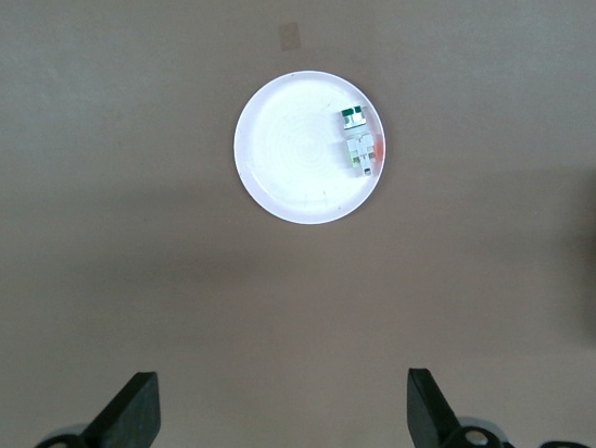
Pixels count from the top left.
Measured from the camera, the spot at pixel (511, 333) is 572 mm away.
In the real scene, the spot at pixel (244, 411) and the spot at pixel (132, 152) are separated by 404 mm, point to point.
Checking the spot at pixel (479, 194) against the spot at pixel (244, 411), the farther from the camera turns out to be the spot at pixel (244, 411).
